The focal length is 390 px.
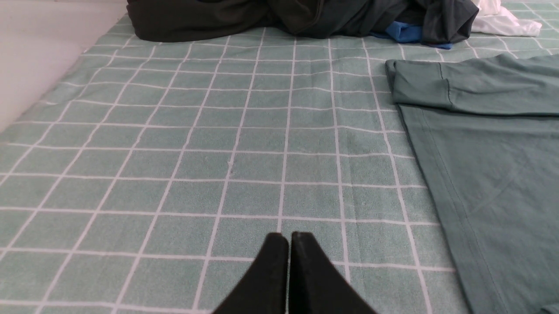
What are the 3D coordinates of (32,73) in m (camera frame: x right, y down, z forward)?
(-0.322, -0.115, 0.513)

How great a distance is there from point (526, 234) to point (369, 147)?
14.0cm

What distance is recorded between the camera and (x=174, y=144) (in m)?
0.375

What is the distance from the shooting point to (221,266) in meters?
0.267

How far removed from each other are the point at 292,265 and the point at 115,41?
22.31 inches

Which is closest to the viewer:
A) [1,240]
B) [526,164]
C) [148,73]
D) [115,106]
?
[1,240]

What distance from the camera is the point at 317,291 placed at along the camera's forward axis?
3.21 inches

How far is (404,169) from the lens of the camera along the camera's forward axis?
0.341 meters

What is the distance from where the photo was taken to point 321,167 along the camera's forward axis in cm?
34.4

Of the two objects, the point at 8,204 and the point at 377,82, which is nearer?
the point at 8,204

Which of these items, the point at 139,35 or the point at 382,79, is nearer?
the point at 382,79

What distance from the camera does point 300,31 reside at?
1.812ft

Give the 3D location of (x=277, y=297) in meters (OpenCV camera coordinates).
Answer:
(-0.001, 0.027, 0.079)

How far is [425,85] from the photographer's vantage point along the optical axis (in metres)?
0.436

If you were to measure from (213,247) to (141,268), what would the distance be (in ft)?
0.162

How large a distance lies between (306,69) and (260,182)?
0.215 m

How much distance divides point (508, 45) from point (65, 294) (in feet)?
1.917

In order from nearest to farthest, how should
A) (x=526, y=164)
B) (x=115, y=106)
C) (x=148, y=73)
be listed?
(x=526, y=164), (x=115, y=106), (x=148, y=73)

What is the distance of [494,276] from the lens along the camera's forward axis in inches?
10.08

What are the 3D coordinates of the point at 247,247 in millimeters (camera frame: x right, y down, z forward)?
(-23, 60, 279)

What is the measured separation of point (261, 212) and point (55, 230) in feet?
0.503

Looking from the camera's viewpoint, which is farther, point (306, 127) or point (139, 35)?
point (139, 35)

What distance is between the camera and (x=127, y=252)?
278mm
